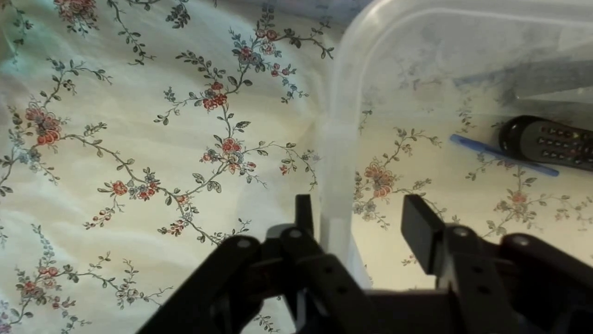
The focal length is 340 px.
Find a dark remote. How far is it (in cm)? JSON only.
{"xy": [536, 139], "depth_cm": 36.0}
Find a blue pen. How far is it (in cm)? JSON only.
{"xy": [474, 145], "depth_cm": 38.4}
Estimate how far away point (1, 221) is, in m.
0.35
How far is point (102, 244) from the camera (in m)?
0.37
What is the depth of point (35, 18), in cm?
32.2
